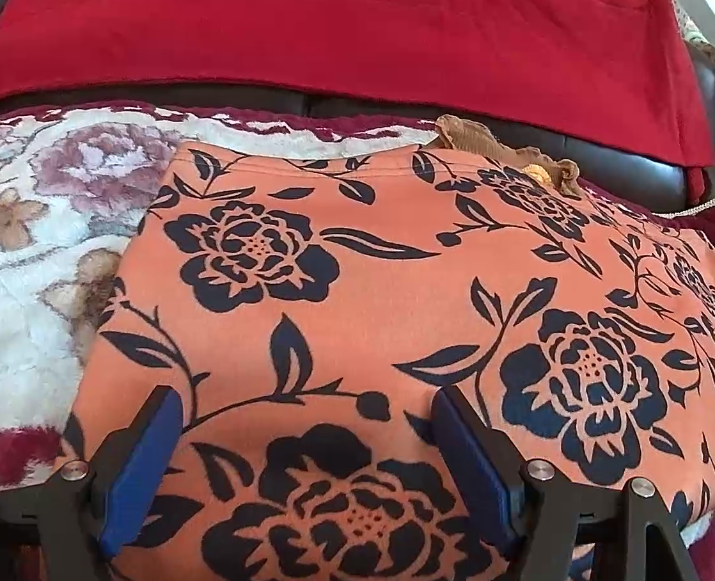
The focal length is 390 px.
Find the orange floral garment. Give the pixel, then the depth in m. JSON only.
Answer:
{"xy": [370, 308], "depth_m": 0.151}

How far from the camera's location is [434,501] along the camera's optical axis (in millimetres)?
102

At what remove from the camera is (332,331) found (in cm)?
14.2

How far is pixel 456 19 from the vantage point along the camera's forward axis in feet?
1.34

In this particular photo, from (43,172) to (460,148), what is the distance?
0.30 m

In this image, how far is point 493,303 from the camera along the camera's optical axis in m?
0.15

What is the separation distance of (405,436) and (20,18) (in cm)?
69.8

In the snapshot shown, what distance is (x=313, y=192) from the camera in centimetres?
20.8

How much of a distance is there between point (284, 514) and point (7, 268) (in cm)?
18.1

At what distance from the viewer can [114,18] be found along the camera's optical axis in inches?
13.44

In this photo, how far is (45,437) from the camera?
0.10 metres

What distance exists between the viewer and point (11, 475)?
0.288ft

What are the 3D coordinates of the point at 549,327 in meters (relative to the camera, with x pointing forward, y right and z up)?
(0.144, 0.077, -0.015)

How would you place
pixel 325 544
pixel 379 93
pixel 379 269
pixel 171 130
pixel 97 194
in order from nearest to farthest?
pixel 325 544 → pixel 379 269 → pixel 97 194 → pixel 171 130 → pixel 379 93

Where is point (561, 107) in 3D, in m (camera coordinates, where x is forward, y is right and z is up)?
(0.447, 0.291, 0.246)

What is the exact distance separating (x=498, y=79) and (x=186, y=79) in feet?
1.27

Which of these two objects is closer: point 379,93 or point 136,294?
point 136,294

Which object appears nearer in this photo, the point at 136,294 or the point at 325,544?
the point at 325,544
